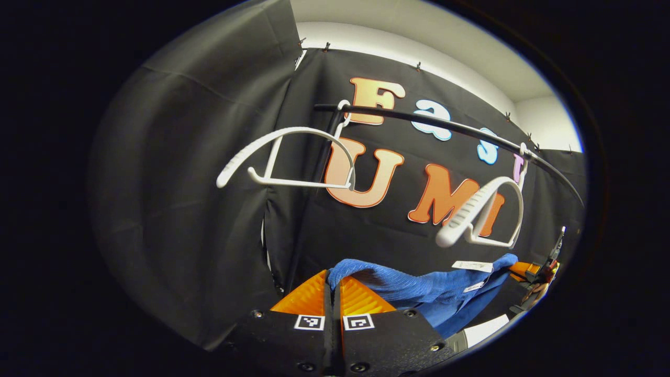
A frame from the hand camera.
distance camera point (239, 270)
63.4 centimeters
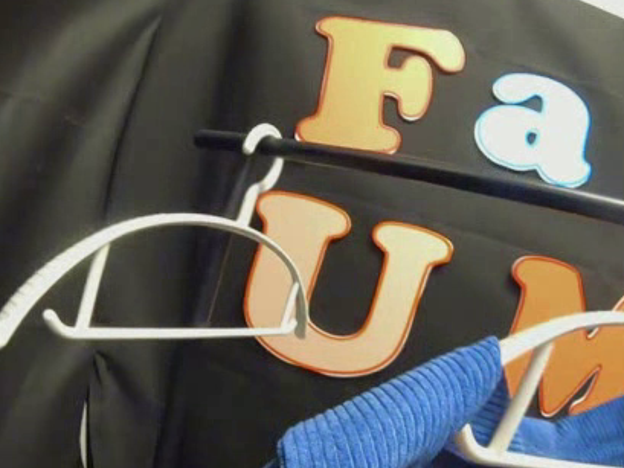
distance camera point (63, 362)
74.7 centimeters
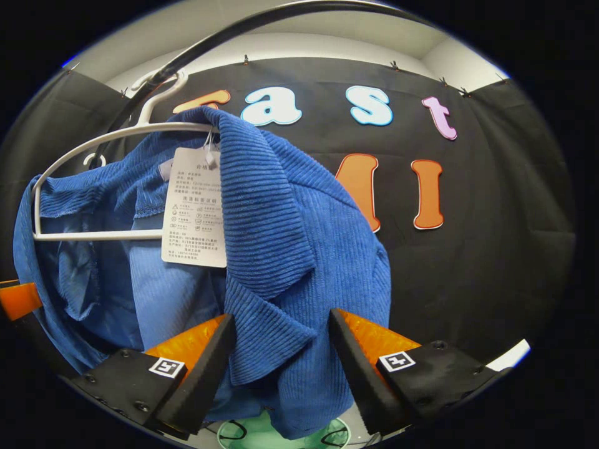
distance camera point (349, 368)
8.1 centimeters
